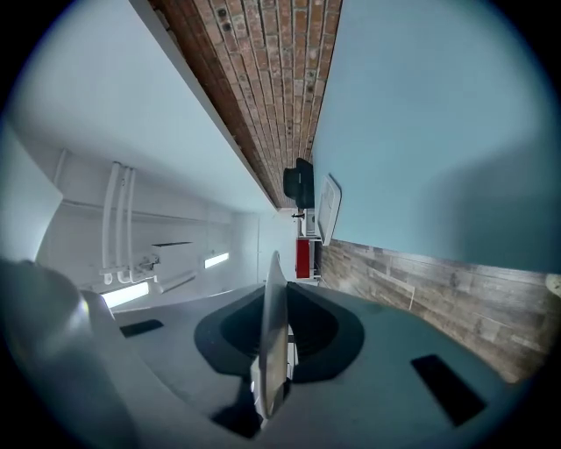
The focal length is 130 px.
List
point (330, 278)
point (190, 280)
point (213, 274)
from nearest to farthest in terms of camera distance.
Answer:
1. point (190, 280)
2. point (330, 278)
3. point (213, 274)

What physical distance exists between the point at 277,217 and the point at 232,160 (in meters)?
3.689

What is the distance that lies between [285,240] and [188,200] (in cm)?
329.5

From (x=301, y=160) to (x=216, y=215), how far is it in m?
3.278

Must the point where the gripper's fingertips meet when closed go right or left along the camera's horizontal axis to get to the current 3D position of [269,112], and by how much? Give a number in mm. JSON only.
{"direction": "left", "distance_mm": 82}

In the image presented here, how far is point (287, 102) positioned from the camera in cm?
66.9

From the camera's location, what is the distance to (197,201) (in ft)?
9.271

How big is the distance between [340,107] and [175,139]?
1124mm

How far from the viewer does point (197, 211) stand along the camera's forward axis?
2860 millimetres

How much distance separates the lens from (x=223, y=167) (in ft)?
4.356

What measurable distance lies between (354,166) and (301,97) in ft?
2.106

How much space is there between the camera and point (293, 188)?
123.9 cm

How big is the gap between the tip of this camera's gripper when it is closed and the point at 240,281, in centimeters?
542.8

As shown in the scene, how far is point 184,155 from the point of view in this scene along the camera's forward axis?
99.8 centimetres

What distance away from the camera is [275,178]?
6.517 feet

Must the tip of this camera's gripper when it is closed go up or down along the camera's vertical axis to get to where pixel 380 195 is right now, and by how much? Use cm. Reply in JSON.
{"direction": "up", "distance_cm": 10.9}

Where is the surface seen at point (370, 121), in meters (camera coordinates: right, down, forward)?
(0.220, -0.248, 0.249)

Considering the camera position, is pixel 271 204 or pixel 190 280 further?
pixel 271 204

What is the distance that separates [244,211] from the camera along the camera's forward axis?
15.393 ft

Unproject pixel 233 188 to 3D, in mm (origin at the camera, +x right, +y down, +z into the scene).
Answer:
(-804, -515, 2074)

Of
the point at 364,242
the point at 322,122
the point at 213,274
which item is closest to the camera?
the point at 364,242

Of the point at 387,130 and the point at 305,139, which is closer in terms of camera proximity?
the point at 387,130

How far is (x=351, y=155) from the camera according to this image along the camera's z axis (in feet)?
1.261

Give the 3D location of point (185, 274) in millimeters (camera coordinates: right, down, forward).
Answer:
(-1805, 1018, 2036)

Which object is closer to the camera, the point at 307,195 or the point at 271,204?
the point at 307,195

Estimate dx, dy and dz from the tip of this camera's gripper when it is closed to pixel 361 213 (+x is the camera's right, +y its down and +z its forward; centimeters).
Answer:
(23.2, -7.2, 23.7)

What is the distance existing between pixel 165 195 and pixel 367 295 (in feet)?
11.319
